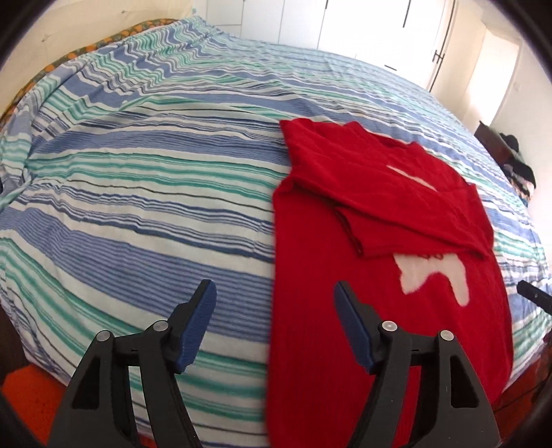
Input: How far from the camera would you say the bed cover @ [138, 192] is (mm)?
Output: 203 millimetres or so.
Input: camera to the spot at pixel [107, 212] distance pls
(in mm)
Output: Approximately 181 millimetres.
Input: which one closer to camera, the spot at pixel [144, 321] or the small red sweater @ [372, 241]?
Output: The spot at pixel [144, 321] is nearer the lens.
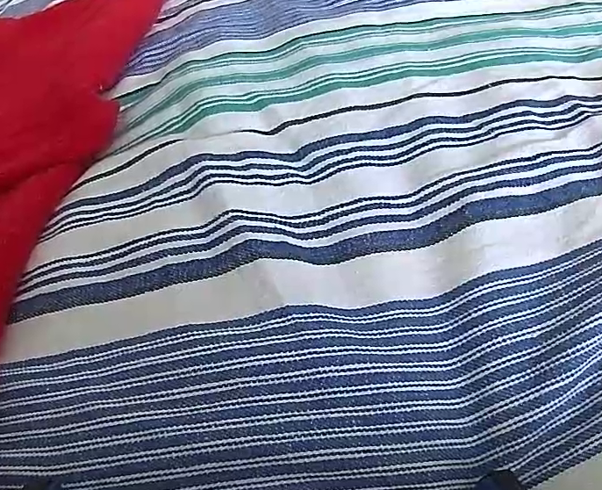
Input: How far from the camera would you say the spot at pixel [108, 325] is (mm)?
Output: 125 millimetres or so.
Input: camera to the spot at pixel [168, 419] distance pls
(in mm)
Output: Approximately 105 millimetres.
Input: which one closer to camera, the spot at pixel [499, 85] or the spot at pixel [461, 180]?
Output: The spot at pixel [461, 180] is nearer the lens.
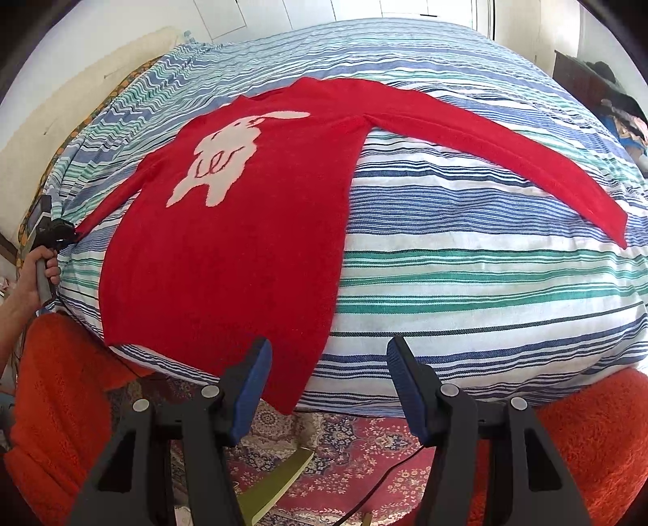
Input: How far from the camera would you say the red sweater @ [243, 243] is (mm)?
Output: 192 millimetres or so.
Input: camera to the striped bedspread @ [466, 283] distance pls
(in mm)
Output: Approximately 143 millimetres.
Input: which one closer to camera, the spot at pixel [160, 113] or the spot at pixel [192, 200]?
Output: The spot at pixel [192, 200] is nearer the lens.
